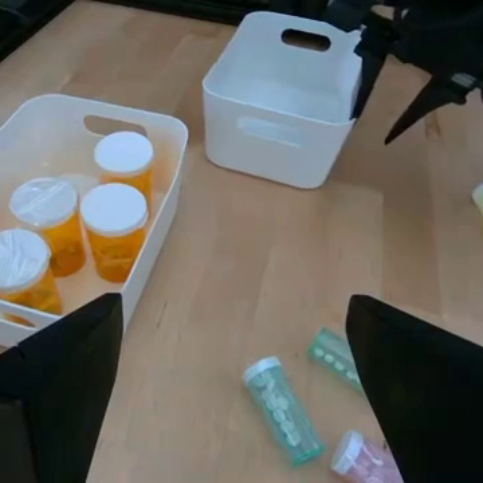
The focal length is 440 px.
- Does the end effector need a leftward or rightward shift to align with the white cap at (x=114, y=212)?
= left
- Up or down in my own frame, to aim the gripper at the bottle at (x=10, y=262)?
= down
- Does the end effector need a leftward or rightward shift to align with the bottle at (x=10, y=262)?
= left
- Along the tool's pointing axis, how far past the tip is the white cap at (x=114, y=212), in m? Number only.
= 0.19
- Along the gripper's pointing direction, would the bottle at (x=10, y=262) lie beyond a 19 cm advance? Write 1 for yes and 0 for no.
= 0
